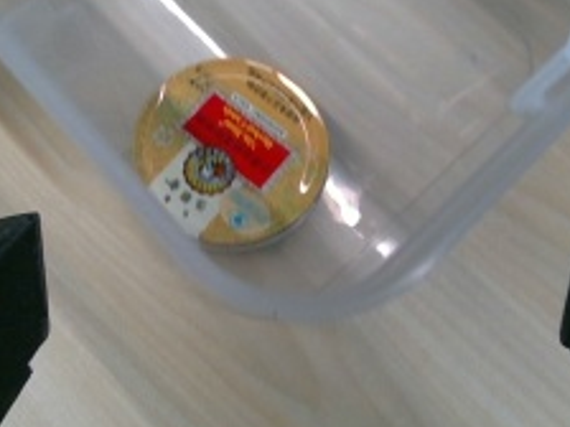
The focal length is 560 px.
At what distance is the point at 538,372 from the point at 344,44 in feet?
0.497

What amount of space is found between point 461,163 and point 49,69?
0.175 metres

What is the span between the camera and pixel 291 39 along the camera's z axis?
0.237 metres

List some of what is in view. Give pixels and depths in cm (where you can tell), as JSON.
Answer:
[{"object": "clear box", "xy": [477, 143]}, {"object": "gold tin", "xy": [230, 151], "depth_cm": 20.6}]

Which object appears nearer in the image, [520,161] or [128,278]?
[128,278]

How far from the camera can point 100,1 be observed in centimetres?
23.1

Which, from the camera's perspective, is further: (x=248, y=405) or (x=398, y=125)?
(x=398, y=125)

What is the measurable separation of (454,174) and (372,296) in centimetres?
6.2

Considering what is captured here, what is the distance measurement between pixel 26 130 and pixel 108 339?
8.9 cm

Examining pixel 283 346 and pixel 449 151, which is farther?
pixel 449 151

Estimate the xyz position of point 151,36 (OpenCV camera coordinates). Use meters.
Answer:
(-0.057, -0.076, 0.230)

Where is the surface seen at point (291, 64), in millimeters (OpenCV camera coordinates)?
(2, -64, 234)

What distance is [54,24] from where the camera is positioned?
22.6cm

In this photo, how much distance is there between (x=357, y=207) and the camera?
223mm

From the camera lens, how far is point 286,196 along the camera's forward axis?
0.205 meters

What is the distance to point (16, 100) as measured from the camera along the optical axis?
8.52 inches

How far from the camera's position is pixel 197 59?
0.230m

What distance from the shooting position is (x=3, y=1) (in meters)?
0.226
